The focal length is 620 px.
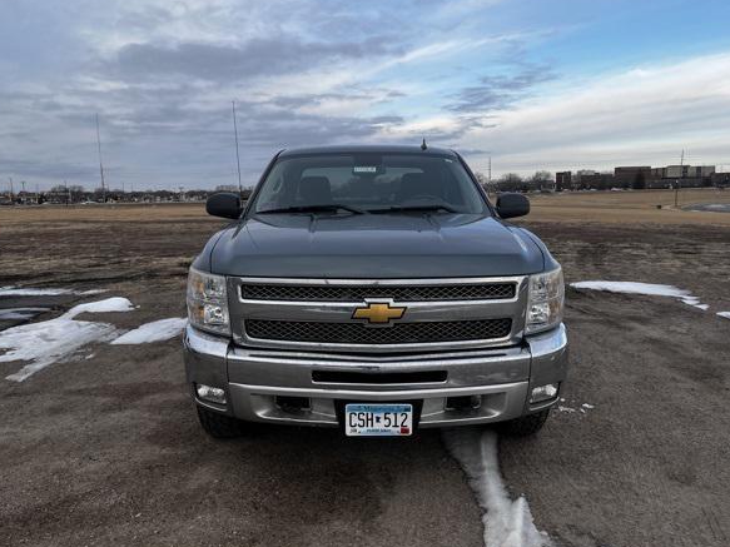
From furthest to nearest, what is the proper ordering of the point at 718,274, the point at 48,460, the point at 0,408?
1. the point at 718,274
2. the point at 0,408
3. the point at 48,460

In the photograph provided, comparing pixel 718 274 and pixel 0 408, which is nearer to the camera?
pixel 0 408

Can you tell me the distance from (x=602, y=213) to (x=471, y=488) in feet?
123

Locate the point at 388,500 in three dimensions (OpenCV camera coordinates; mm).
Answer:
(122, 1162, 3152)

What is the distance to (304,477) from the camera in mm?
3378

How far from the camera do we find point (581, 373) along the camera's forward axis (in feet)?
16.8

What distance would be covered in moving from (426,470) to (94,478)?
1831mm

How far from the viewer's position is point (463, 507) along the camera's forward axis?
121 inches

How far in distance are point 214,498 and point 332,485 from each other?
61 centimetres

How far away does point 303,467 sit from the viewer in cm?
349

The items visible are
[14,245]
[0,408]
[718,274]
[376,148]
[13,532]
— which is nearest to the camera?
[13,532]

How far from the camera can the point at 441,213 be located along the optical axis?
13.8 ft

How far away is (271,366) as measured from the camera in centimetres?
305

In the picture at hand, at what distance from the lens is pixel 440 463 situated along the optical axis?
3.53m

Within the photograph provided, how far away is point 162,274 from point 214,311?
319 inches

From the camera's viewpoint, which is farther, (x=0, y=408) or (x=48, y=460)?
(x=0, y=408)

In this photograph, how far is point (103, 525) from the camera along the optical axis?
2.91 m

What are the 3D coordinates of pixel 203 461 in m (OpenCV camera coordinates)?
(-0.93, 1.09, 3.55)

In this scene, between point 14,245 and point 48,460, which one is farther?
point 14,245

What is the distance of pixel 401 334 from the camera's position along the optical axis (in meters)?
3.08

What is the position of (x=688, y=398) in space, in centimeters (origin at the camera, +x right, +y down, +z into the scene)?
(240, 93, 460)

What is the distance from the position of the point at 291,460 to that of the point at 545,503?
4.67 feet

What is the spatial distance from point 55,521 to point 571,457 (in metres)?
2.78
